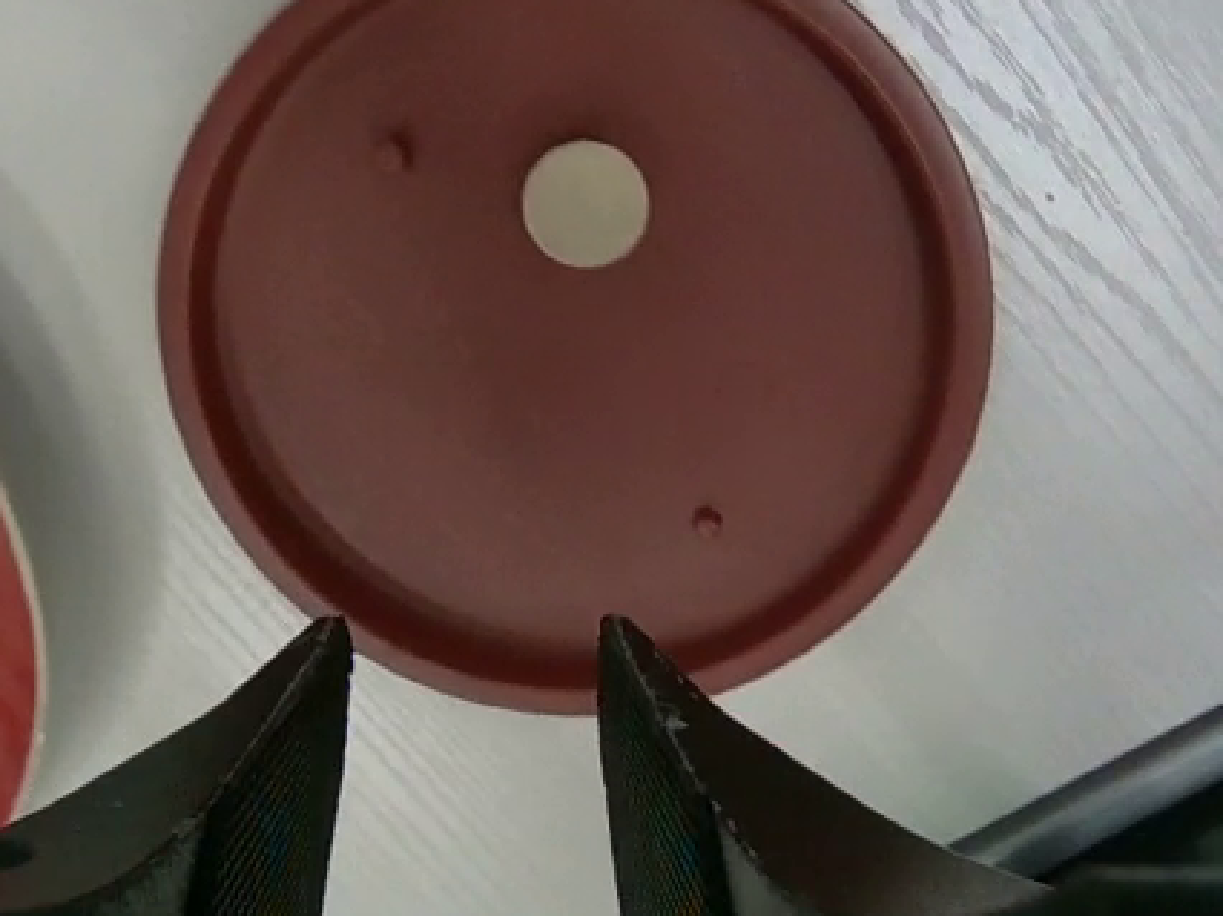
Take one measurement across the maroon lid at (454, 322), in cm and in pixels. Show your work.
Actual size ≈ 14.3 cm
Opposite edges: (166, 370), (979, 235)
Size in pixels = √((979 - 166)² + (370 - 235)²) = 824 px
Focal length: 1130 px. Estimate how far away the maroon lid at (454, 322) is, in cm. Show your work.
Distance = focal length · actual size / size in pixels = 1130 · 14.3 / 824 = 19.6 cm
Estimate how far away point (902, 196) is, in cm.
18.3
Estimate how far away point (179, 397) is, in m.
0.21
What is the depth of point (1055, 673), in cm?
21.2
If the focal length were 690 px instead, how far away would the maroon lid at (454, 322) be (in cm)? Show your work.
Distance = focal length · actual size / size in pixels = 690 · 14.3 / 824 = 12.0 cm
